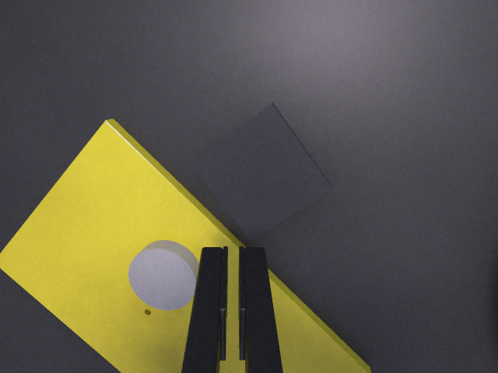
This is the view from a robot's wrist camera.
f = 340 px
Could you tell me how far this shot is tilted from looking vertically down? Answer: 19°
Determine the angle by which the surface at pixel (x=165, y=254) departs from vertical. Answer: 89°
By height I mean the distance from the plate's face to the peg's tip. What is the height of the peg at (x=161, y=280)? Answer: 1 cm
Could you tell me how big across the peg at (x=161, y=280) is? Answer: 4 cm
